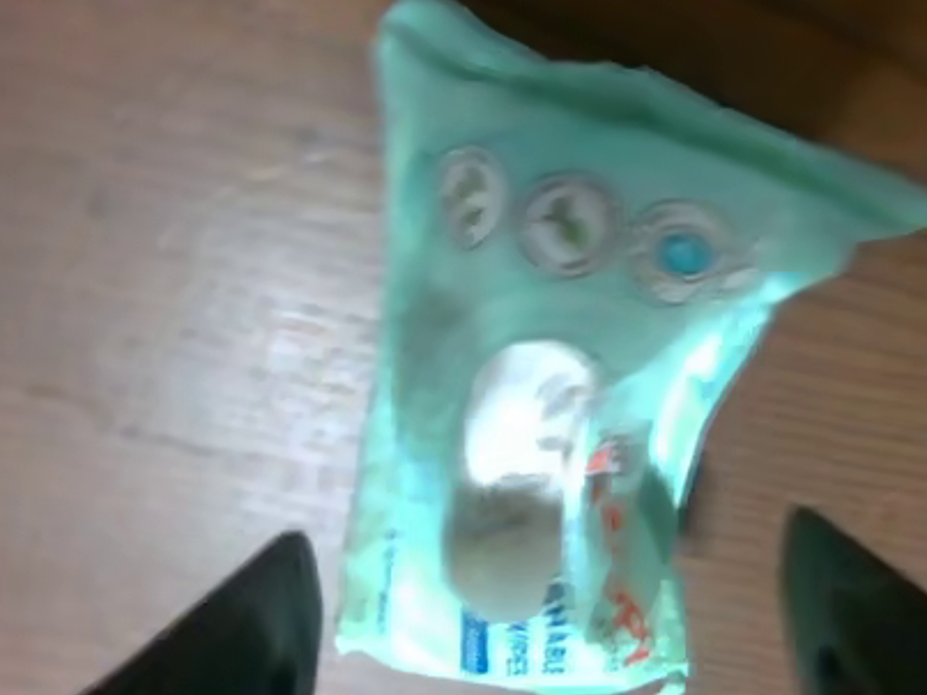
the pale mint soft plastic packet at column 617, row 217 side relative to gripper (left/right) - Right.
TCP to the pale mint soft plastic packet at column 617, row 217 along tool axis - 0.031 m.
